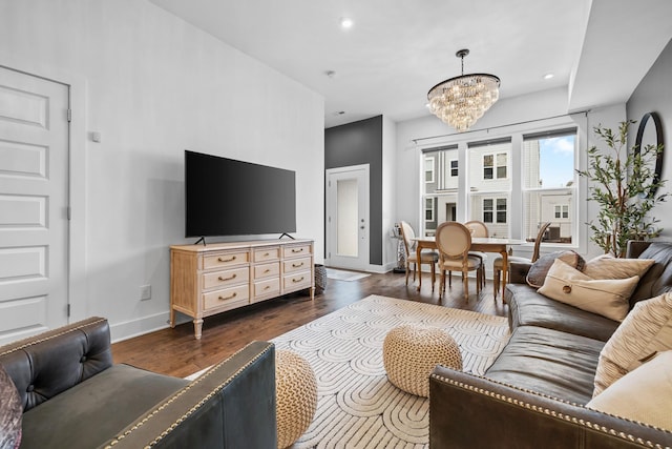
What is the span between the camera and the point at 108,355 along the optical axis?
1.22m

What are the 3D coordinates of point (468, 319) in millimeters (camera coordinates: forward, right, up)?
(2996, 1352, -962)

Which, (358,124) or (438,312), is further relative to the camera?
(358,124)

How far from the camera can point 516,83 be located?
4.38 m

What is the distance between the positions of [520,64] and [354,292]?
147 inches

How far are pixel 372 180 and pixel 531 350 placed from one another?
466 centimetres

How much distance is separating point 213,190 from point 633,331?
10.0 feet

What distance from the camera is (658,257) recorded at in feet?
5.78

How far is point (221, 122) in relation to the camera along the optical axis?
332 cm

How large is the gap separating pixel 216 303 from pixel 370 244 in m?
3.61

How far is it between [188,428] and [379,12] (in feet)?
11.3

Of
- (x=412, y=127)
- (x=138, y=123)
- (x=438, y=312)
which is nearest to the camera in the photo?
(x=138, y=123)

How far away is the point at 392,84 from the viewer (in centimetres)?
444

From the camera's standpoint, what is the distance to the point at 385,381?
1.85 metres

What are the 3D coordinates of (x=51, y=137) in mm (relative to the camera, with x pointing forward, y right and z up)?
(2205, -2128, 653)

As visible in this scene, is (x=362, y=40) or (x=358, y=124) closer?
(x=362, y=40)

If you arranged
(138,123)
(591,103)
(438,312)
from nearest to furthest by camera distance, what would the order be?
(138,123) → (438,312) → (591,103)

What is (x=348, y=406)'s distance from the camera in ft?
5.25

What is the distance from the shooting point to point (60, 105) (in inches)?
88.4

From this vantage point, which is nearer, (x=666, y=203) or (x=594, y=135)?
(x=666, y=203)

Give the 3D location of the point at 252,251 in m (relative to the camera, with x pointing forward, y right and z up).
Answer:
(3.05, -0.86, -0.28)

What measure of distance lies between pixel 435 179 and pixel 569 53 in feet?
8.76

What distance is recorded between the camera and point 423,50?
139 inches
